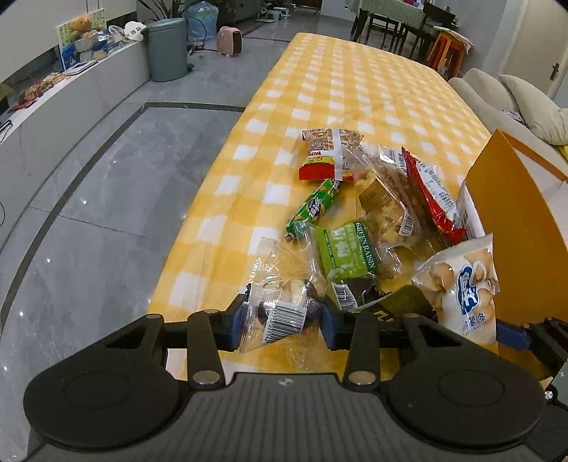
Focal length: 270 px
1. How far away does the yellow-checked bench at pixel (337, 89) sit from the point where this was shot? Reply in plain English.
Somewhere near 46.7cm.
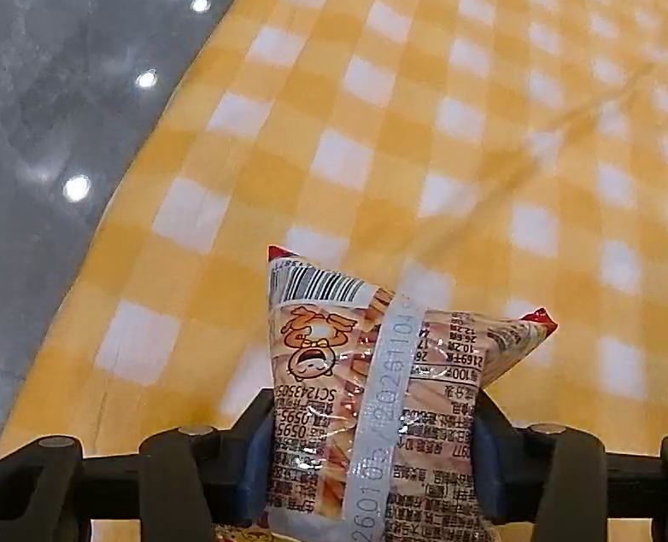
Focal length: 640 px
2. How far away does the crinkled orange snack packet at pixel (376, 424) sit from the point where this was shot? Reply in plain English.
Somewhere near 13.1cm.
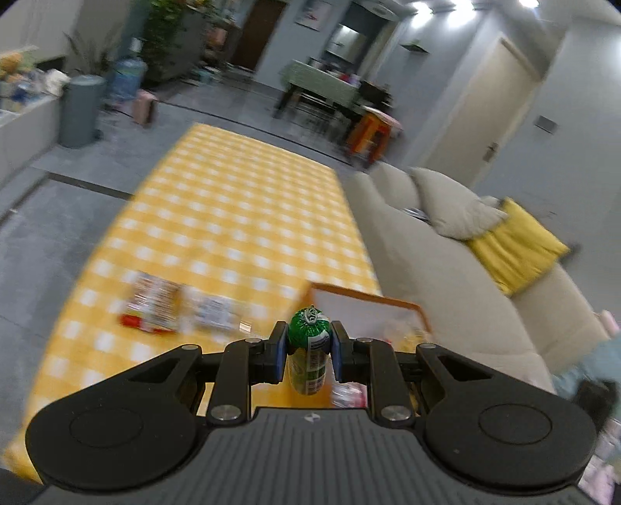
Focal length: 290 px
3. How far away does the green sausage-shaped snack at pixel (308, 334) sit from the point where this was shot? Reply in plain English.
Somewhere near 12.1cm.
